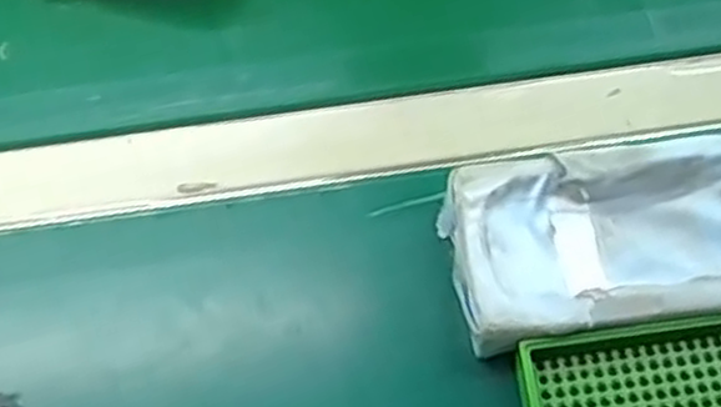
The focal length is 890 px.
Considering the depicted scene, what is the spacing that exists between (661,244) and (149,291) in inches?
9.40

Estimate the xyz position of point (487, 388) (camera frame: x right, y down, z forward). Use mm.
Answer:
(57, 81, 405)

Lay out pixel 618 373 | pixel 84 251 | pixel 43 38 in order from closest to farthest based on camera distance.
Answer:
pixel 618 373 → pixel 84 251 → pixel 43 38

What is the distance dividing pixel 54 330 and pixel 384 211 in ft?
0.533

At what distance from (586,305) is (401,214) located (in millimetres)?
98

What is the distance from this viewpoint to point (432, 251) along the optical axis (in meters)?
0.428

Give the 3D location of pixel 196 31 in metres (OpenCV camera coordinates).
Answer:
(-0.090, -0.095, 0.489)

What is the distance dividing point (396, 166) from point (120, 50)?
0.166m

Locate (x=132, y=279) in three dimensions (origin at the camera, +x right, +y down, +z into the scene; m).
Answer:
(-0.107, 0.034, 0.434)

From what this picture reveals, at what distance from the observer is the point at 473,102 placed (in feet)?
1.500

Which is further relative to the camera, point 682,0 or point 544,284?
point 682,0

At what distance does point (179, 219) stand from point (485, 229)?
0.150 meters

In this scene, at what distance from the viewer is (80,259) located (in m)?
0.440

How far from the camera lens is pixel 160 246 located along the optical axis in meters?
0.438

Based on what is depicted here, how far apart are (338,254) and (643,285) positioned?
0.139 metres

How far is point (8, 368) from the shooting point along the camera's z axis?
1.395 feet

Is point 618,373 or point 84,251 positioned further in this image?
point 84,251

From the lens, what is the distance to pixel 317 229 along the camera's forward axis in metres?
0.431

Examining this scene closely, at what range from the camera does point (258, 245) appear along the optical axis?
1.419 ft

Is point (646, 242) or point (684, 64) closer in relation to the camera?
point (646, 242)

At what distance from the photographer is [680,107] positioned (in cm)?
45.2

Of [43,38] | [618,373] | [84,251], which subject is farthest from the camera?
[43,38]

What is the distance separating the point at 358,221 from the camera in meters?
0.431
